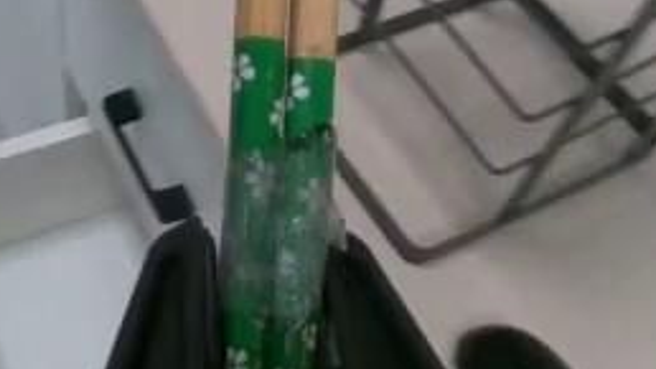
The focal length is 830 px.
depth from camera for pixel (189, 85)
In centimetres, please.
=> Looks like 38.0 cm.
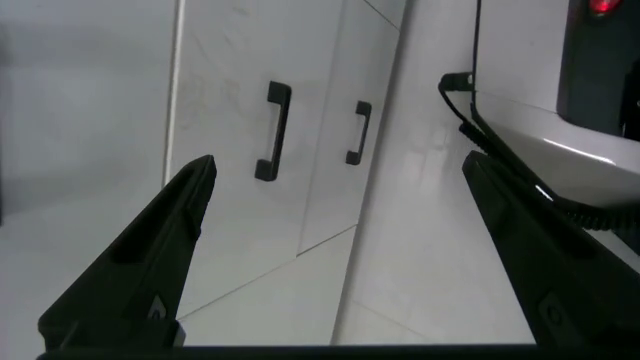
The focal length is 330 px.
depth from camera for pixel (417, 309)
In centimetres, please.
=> Looks like 70.6 cm.
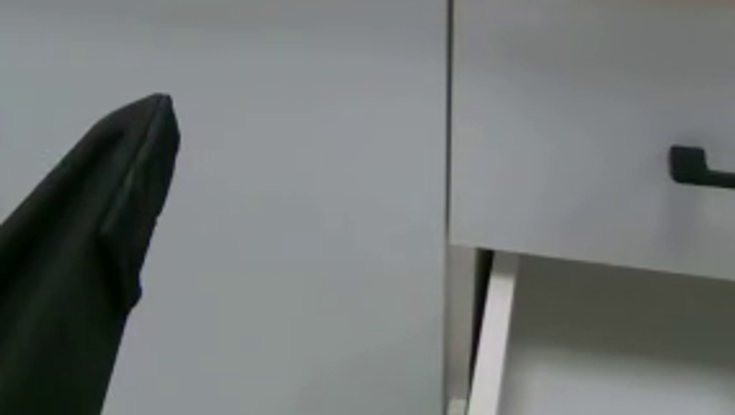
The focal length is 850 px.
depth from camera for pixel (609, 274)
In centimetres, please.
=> Looks like 76.1 cm.
